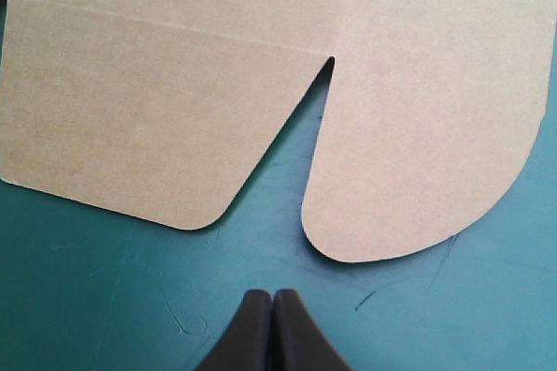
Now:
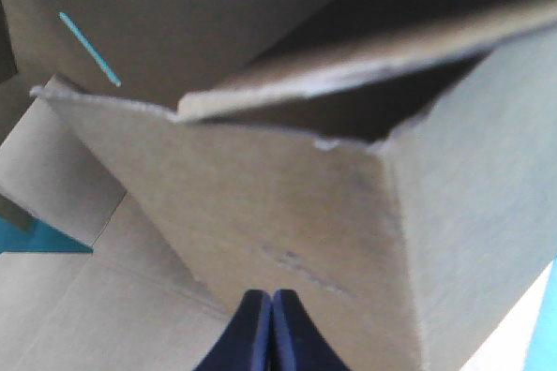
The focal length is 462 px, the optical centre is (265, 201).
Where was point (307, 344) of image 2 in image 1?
on the gripper
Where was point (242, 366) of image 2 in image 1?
on the gripper
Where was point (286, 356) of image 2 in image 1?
on the gripper
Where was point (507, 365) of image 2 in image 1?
out of view
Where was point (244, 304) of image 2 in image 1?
on the gripper
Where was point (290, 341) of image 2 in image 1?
on the gripper
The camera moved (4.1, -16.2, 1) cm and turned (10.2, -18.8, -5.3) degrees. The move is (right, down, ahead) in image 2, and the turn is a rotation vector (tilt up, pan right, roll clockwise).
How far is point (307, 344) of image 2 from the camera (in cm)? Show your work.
Match in image 1: it moves with the camera, so can't triangulate
Depth ≈ 9.0 cm
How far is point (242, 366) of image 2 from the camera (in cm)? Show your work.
Match in image 1: it moves with the camera, so can't triangulate
Depth ≈ 8.2 cm
